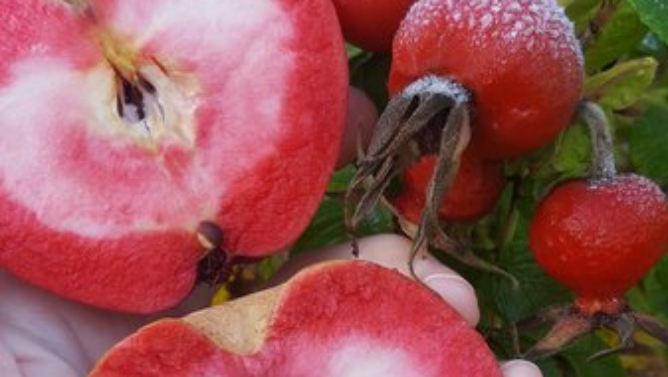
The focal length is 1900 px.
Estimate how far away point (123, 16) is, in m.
0.32
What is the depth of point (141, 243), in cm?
32.0
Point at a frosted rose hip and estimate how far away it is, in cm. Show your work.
Location: (496, 58)
Endpoints: (419, 0), (571, 116)
Apparent size = √((571 - 419)² + (116 - 0)²) = 191 px
True size ≈ 2.8 cm
Depth = focal length × true size / apparent size = 1900 × 2.8 / 191 = 27.9 cm
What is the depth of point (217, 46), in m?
0.32
